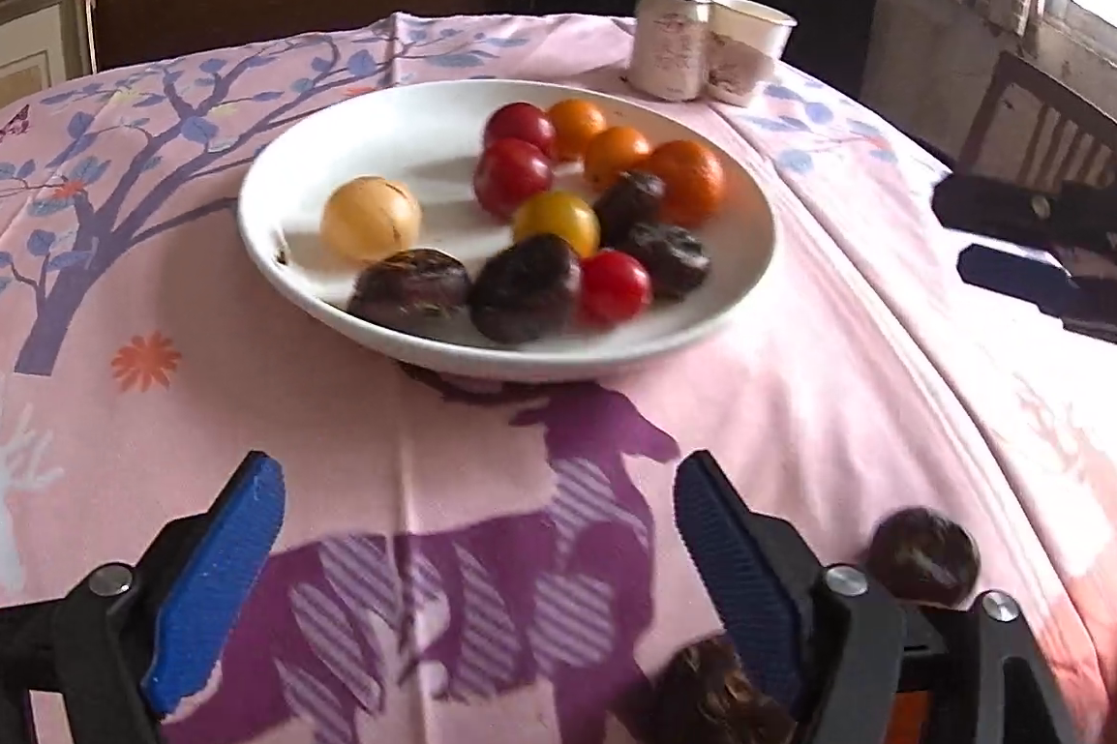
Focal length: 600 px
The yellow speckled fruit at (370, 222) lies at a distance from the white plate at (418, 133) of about 5.0 in.
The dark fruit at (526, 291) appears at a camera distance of 8.3 in.
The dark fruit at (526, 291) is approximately 1.7 in in width.
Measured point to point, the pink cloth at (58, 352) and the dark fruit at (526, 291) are 8.2 in apart.
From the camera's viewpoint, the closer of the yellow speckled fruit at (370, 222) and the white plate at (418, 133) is the yellow speckled fruit.
